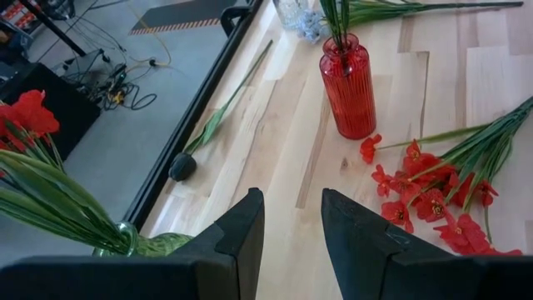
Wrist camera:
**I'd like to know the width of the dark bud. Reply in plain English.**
The dark bud: about 34 mm.

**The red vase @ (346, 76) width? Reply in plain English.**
Around 48 mm, I'd say.

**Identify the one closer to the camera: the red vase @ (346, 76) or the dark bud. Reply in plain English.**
That would be the red vase.

